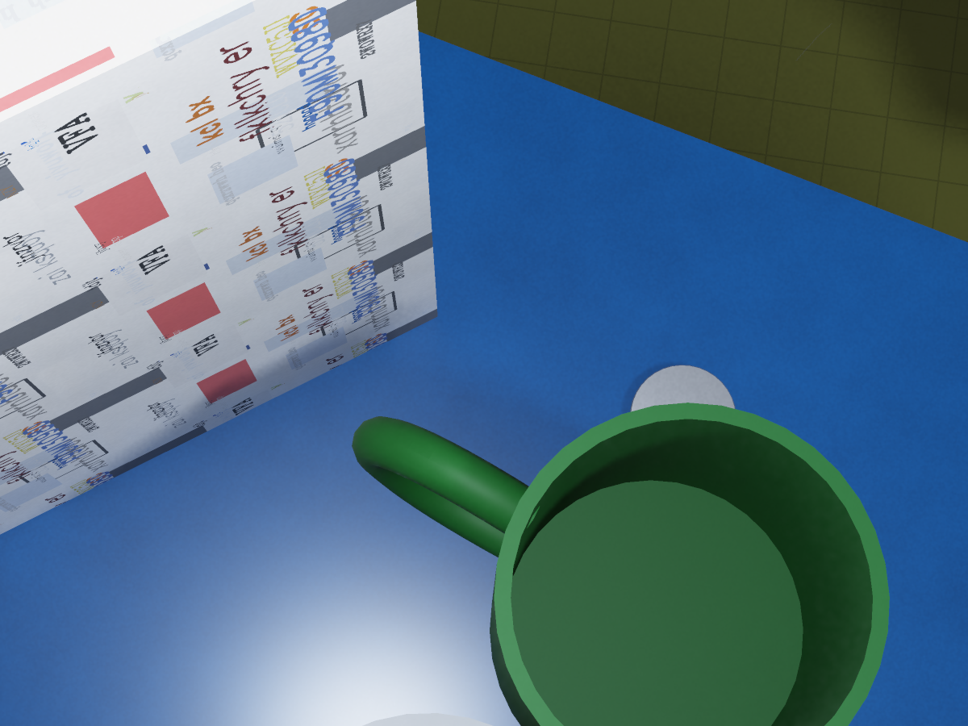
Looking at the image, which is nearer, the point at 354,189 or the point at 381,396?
the point at 354,189

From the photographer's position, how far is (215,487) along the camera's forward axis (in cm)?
47.2

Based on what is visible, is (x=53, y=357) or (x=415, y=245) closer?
(x=53, y=357)

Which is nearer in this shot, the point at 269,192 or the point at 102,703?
the point at 269,192

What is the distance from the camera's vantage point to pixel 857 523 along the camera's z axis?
0.386 m

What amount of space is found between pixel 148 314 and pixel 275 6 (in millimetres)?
111

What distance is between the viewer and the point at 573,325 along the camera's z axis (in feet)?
1.574

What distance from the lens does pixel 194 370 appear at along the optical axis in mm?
416

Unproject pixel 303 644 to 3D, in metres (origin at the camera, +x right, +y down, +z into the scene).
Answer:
(-0.039, 0.061, 0.466)

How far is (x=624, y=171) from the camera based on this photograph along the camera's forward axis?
0.487 meters

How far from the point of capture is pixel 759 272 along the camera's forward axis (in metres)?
0.482

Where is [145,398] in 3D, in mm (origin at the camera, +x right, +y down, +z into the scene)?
(-66, 7, 418)

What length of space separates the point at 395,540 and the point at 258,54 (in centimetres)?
21.1

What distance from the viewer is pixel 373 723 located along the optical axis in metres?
0.373

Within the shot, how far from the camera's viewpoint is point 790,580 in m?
0.465

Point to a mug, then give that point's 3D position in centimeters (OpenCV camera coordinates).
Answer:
[663, 569], at (3.9, 4.5, 46.6)

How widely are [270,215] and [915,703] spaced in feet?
0.658

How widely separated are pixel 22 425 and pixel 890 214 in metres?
0.205
